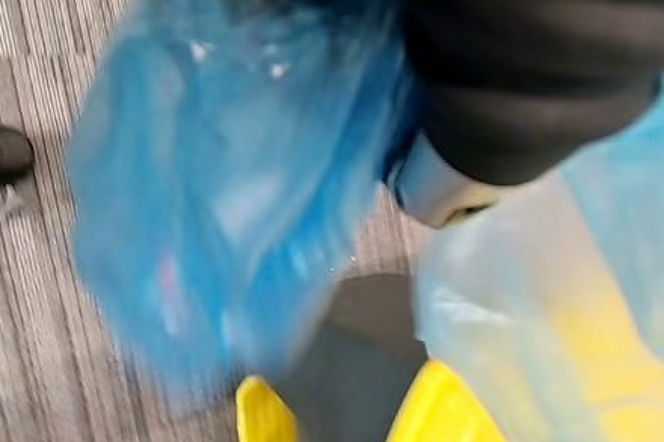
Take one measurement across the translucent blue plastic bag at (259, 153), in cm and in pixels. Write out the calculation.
Physical span ≈ 5.8 cm
Endpoints: (95, 79), (371, 205)
Span in pixels = √((371 - 95)² + (205 - 79)²) = 303 px
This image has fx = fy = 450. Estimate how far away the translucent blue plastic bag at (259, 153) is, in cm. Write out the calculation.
Depth = focal length · physical span / span in pixels = 450 · 5.8 / 303 = 8.6 cm
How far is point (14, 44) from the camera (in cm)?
51.8
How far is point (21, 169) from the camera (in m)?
0.508
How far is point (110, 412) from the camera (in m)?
0.558
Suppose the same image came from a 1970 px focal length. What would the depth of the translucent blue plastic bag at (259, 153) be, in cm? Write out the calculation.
Depth = focal length · physical span / span in pixels = 1970 · 5.8 / 303 = 37.7 cm
